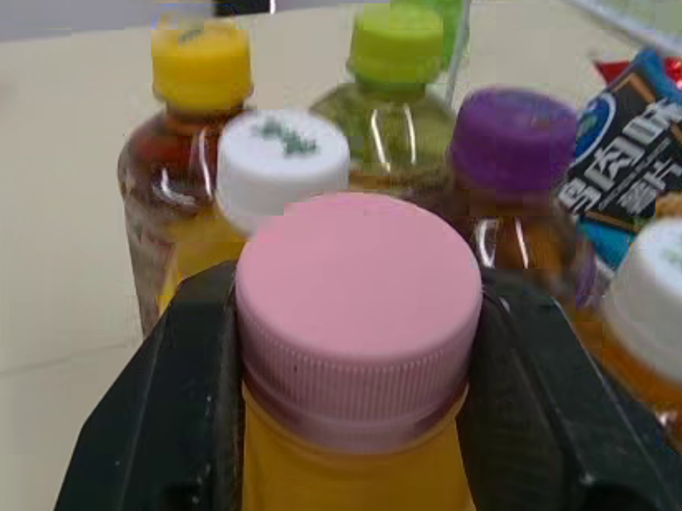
depth to the point at (x=208, y=43) = 8 inches
the point at (x=634, y=374)/the point at (x=586, y=367) closer to camera = The point at (x=586, y=367)
closer to viewer the point at (x=457, y=410) vs the point at (x=485, y=98) = The point at (x=457, y=410)
the point at (x=241, y=297) depth from viewpoint = 3 inches
